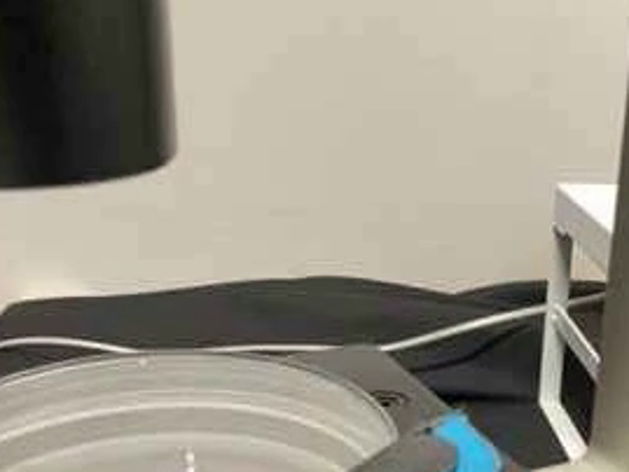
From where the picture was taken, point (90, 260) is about 89.9 centimetres away.
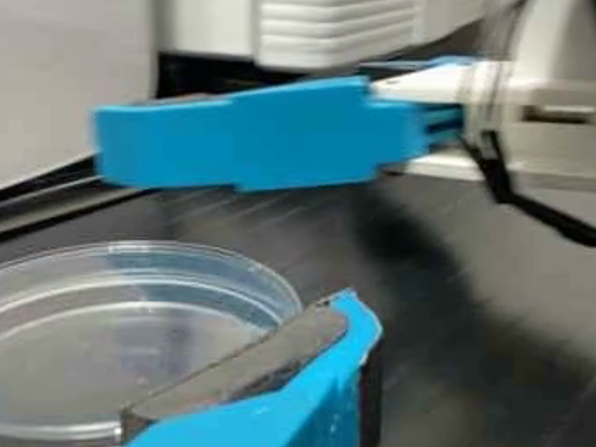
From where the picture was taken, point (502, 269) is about 28.1 centimetres away.
